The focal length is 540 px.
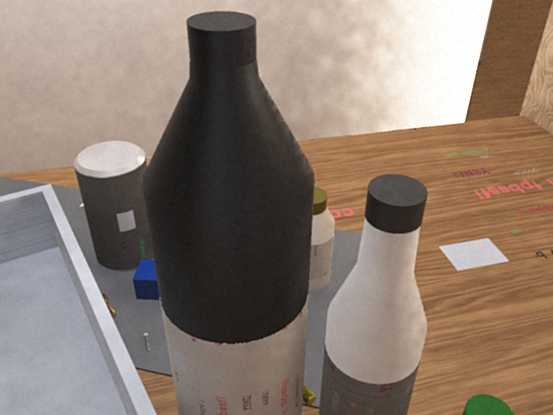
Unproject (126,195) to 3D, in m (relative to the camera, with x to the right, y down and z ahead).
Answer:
(-0.142, -0.011, 0.511)

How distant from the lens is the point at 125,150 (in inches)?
20.68

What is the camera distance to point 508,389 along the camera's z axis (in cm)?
44.8

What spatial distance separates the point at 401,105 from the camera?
3.425ft

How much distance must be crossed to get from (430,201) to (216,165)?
1.619 ft

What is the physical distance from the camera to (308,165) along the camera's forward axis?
0.273m

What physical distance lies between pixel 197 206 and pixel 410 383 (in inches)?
7.09

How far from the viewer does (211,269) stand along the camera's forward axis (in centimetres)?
25.7

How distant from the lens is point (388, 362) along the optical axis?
30.2cm

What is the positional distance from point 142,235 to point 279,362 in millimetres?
280

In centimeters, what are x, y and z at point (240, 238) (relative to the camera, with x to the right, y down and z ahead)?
(-1.6, 1.4, 24.6)

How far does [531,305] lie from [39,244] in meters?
0.511

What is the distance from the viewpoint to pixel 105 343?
15.91 inches

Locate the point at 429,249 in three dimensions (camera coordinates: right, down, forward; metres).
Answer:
(0.171, 0.047, 0.599)

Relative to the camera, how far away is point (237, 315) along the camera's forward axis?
0.900ft

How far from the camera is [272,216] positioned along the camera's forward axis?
0.809 feet
